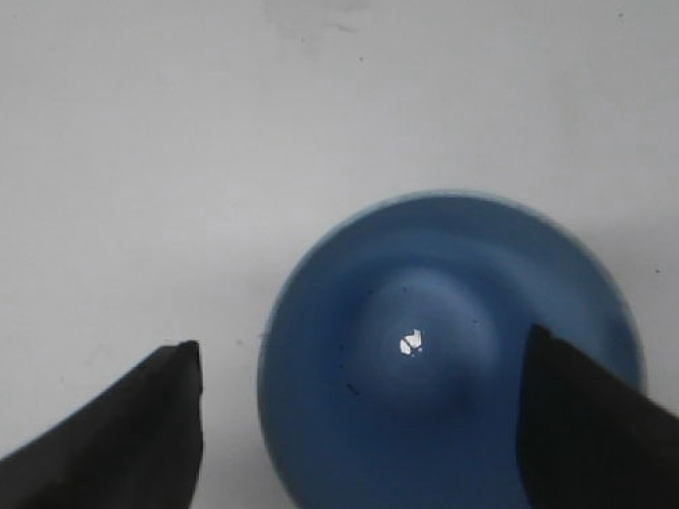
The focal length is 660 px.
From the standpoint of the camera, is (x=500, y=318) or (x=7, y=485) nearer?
(x=7, y=485)

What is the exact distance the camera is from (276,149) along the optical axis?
21.7 cm

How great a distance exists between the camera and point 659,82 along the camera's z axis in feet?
0.71

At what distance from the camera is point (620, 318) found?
0.14m

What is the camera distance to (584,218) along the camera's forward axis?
21.4 centimetres

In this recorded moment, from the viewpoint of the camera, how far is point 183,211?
21.7 centimetres

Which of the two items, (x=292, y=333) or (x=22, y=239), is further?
(x=22, y=239)

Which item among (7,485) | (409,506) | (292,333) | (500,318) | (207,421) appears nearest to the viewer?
(7,485)

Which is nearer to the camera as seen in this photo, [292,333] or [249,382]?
[292,333]

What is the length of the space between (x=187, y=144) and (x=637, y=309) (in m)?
0.16

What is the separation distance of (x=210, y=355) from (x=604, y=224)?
0.13 m

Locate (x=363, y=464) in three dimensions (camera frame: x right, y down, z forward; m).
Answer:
(0.006, 0.049, 0.156)

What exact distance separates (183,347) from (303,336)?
0.06 metres

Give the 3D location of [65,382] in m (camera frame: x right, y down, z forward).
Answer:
(-0.086, 0.040, 0.213)

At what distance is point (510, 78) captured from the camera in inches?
8.55

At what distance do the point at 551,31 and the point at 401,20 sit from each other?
0.166 ft

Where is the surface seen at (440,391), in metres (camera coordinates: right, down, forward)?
(0.031, 0.042, 0.205)

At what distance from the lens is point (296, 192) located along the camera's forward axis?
0.710 ft

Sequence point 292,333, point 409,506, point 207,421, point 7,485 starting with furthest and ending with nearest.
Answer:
point 207,421 → point 292,333 → point 409,506 → point 7,485

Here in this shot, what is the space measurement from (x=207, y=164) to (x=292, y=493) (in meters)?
0.12

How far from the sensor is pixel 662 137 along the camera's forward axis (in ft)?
0.71

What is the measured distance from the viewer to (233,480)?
0.21 meters

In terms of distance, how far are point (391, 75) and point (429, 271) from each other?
67 mm
